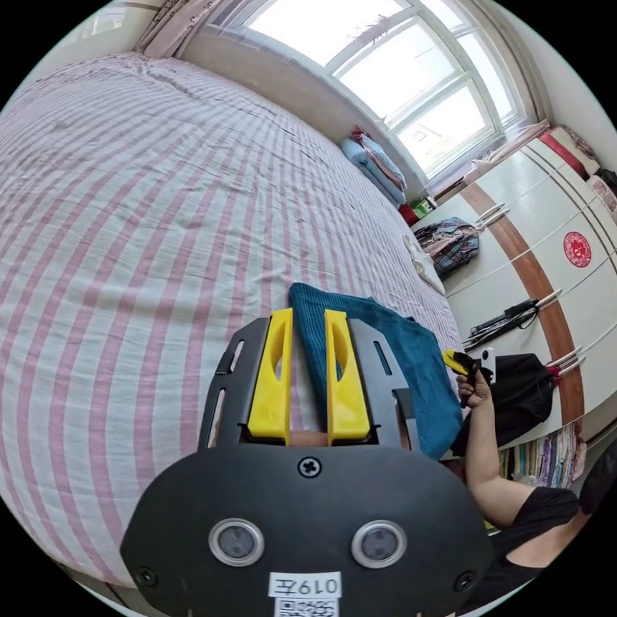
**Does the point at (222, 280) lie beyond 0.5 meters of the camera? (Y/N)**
N

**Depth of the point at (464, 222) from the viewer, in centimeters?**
about 211.3 centimeters

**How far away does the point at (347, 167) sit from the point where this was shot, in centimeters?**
about 142.3 centimeters

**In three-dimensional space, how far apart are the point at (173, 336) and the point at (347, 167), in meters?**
about 1.774 meters

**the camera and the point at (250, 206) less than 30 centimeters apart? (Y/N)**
N

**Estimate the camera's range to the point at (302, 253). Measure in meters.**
about 0.474 meters

